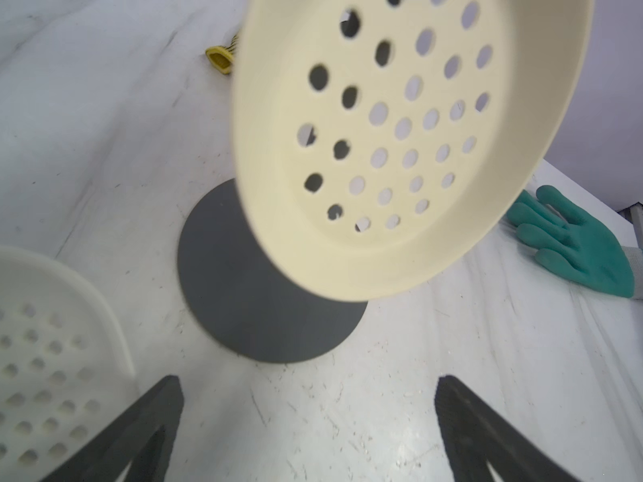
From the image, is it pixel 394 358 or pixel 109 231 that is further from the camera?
pixel 394 358

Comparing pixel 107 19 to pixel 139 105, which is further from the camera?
pixel 107 19

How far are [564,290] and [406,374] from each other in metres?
0.224

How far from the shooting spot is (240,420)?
0.146 meters

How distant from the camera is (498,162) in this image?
101mm

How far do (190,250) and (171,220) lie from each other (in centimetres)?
2.7

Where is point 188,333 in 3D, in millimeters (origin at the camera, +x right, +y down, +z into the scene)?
(-78, 51, 156)

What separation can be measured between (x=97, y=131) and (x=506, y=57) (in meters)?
0.251

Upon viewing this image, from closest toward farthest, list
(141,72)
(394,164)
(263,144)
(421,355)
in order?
(263,144) → (394,164) → (421,355) → (141,72)

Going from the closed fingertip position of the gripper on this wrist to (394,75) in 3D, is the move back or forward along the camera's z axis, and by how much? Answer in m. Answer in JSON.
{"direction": "back", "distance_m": 0.018}

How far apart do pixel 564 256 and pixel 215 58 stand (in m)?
0.406

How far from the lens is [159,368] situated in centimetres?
14.4

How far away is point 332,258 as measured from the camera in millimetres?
92

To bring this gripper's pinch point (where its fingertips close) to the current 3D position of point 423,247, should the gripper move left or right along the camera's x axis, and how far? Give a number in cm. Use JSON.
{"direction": "right", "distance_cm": 4.2}

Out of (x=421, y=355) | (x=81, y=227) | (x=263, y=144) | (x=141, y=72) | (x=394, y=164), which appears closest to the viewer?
(x=263, y=144)

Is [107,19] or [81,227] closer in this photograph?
[81,227]

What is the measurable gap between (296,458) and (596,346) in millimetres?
304

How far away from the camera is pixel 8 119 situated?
17.7 centimetres

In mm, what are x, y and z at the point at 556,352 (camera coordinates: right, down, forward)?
(208, 93, 248)

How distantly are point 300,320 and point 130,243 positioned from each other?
11.8 centimetres

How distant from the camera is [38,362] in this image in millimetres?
110

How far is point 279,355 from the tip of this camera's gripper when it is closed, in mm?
75

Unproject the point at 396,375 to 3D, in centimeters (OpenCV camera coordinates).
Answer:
(5.1, 8.6, 18.8)

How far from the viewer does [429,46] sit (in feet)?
0.257

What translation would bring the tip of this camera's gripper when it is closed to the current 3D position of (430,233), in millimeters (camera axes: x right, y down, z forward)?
(45, -52, 10)

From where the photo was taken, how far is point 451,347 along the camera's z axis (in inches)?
8.41

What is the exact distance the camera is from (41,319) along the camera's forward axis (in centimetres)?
10.7
